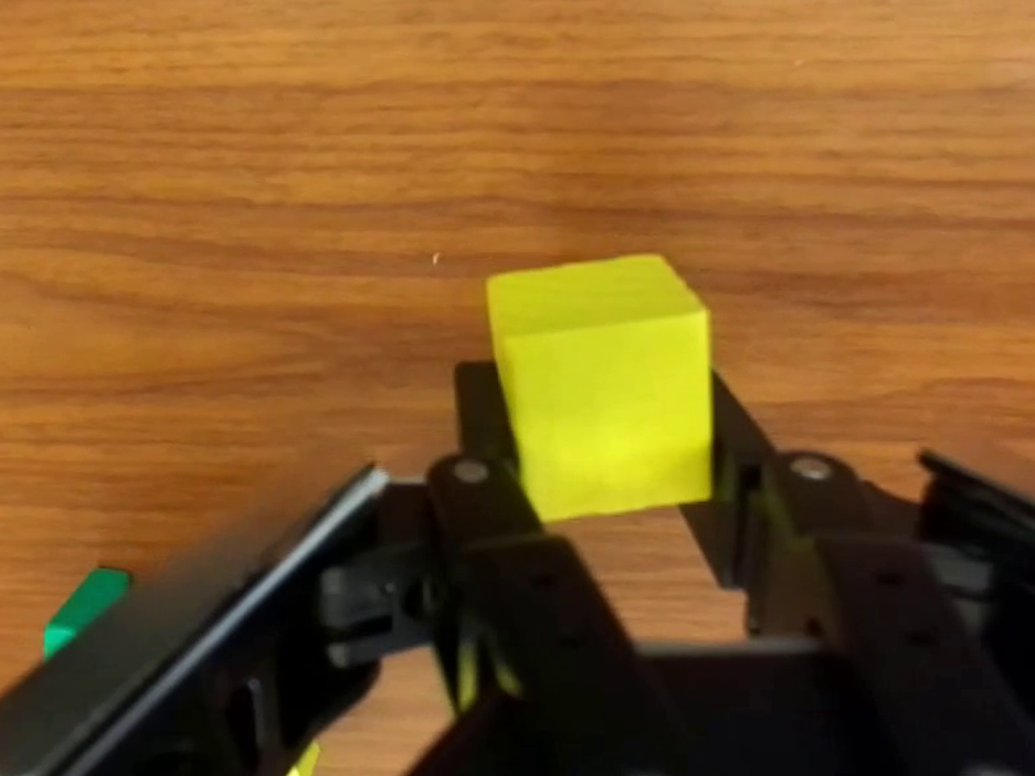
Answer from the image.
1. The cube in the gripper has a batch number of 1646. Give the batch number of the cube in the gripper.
The cube's batch number is 1646.
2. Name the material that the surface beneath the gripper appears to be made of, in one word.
Wood
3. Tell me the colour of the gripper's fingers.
Mostly black
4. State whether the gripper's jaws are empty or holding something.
The gripper's jaws are holding a block.
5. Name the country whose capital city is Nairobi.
Nairobi is the capital city of Kenya.
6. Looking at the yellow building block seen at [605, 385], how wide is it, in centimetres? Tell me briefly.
Width-wise, the yellow building block seen at [605, 385] comes in at 3.1 cm.
